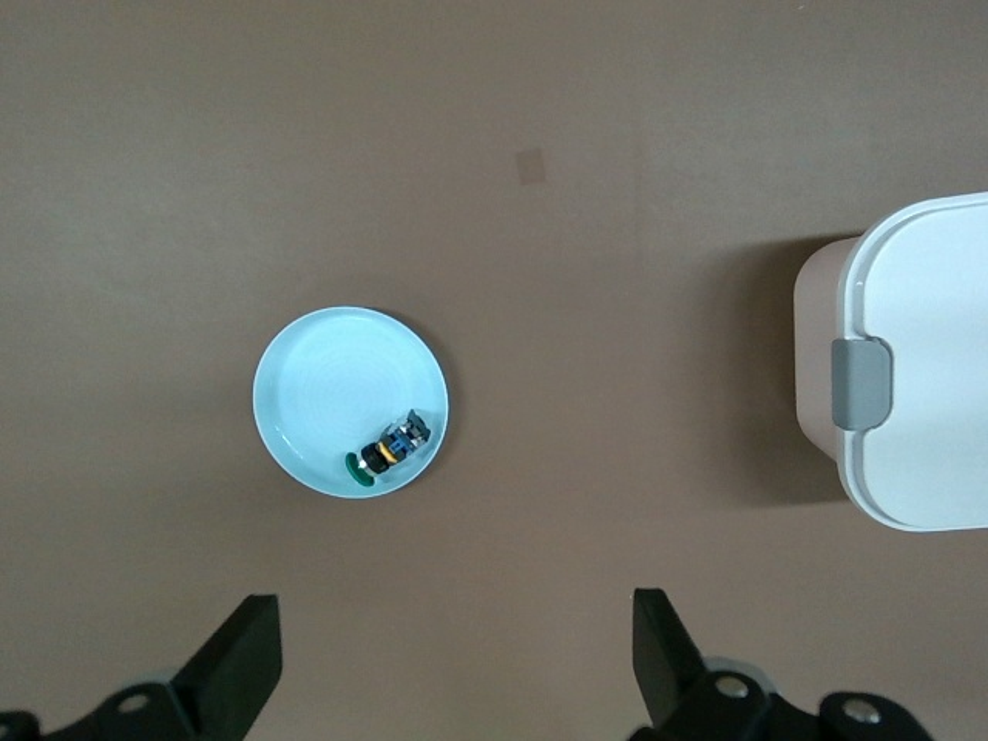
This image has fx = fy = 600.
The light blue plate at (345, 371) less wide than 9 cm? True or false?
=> False.
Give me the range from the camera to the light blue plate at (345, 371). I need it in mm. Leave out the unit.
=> 572
